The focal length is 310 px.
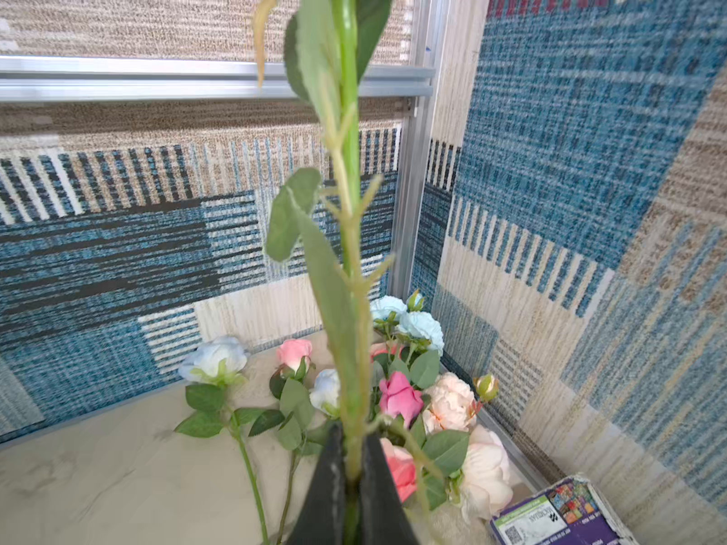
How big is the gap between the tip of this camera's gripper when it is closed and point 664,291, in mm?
310

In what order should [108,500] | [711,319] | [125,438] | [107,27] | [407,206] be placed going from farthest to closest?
[407,206] > [125,438] > [108,500] > [107,27] > [711,319]

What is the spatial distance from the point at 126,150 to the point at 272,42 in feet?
0.639

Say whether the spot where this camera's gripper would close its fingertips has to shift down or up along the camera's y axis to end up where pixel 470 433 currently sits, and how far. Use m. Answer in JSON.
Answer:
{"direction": "down", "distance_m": 0.133}

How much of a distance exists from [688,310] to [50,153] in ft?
1.932

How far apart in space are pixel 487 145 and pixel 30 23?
456 millimetres

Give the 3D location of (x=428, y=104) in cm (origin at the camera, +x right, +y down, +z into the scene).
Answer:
(9.1, -22.2, 43.4)

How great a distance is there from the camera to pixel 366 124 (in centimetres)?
44.2

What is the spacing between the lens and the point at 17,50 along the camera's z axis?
0.247m

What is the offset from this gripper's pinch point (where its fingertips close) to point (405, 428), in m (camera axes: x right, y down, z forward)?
(0.049, 0.108, 0.240)

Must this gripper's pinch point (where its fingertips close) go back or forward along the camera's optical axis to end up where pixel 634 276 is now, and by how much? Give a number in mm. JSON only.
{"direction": "forward", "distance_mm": 188}

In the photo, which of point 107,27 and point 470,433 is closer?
point 107,27

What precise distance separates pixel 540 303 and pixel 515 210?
10.6cm

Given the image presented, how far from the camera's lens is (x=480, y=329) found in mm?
468

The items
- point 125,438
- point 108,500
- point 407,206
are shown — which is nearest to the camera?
point 108,500

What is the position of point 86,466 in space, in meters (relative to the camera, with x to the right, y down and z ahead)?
(-0.330, 0.216, 0.352)

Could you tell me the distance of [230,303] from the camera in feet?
1.526

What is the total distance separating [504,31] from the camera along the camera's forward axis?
32.8 cm

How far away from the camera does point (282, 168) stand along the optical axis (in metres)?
0.413

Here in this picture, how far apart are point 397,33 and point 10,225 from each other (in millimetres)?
486

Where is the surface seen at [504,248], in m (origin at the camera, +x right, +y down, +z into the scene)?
(0.177, -0.028, 0.394)

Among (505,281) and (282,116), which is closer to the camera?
(282,116)

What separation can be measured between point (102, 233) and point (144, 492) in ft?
0.921

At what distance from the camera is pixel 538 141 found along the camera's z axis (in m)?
0.326

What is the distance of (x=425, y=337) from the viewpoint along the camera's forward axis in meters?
0.420

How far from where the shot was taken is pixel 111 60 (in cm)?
24.2

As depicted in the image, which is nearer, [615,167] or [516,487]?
[615,167]
